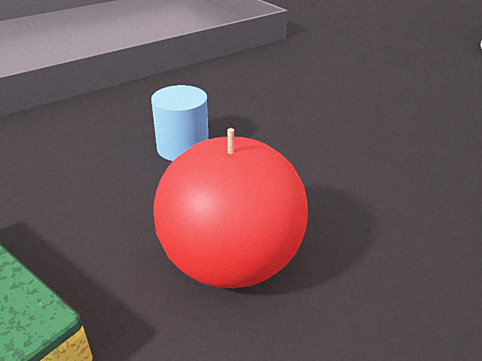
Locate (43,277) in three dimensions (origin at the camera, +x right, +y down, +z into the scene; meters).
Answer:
(-0.089, 0.044, 0.213)

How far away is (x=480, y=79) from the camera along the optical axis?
15.27 inches

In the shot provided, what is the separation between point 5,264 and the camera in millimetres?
182

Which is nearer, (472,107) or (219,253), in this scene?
(219,253)

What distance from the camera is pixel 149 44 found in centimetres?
37.3

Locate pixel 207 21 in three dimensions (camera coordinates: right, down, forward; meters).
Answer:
(-0.035, -0.164, 0.487)

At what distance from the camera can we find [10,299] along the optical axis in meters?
0.169

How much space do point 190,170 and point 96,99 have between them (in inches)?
7.85

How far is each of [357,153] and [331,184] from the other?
39 millimetres

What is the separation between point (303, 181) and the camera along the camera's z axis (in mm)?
273

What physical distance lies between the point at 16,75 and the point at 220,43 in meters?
0.170

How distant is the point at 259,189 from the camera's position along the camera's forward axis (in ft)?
0.577

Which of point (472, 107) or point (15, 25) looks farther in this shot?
point (15, 25)

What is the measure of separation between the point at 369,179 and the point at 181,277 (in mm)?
127

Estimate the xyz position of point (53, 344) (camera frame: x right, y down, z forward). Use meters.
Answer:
(-0.062, 0.055, 0.157)

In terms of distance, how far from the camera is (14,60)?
15.79 inches

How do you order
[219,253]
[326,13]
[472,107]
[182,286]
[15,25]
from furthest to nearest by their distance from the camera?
[326,13]
[15,25]
[472,107]
[182,286]
[219,253]

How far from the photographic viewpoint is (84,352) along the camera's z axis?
172mm

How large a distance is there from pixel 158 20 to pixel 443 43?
0.284 meters

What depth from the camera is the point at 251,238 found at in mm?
174

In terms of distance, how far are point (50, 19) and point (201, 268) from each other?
1.332ft

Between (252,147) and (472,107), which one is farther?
(472,107)

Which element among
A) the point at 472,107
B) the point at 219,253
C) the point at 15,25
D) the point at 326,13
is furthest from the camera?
the point at 326,13
